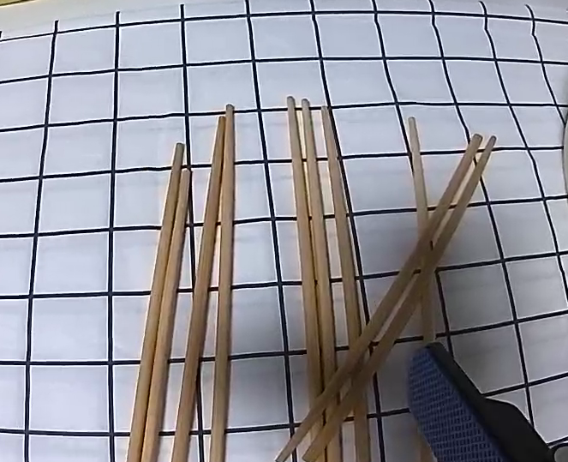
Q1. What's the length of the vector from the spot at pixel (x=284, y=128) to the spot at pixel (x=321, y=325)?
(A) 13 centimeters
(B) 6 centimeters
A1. A

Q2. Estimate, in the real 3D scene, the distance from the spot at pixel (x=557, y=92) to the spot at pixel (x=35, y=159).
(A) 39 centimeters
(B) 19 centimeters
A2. A

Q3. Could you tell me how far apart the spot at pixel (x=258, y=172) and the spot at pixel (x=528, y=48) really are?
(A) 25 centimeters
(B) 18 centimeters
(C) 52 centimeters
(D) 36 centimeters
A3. A

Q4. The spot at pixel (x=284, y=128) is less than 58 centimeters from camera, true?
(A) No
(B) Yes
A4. B

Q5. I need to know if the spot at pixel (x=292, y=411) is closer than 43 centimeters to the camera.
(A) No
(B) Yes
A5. B

